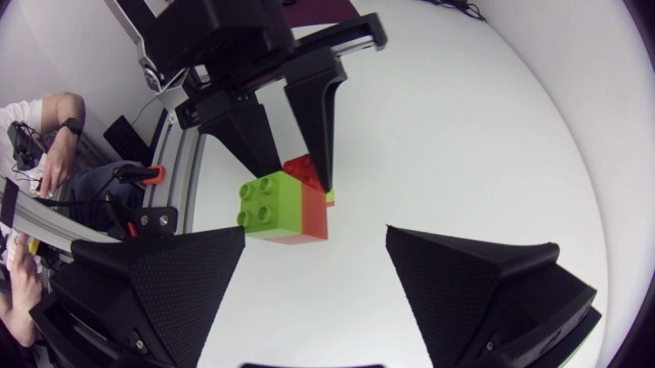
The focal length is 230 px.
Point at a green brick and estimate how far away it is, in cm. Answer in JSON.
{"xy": [269, 218], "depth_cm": 11.0}
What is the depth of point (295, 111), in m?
0.13
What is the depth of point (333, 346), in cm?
21.9
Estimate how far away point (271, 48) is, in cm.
11.1
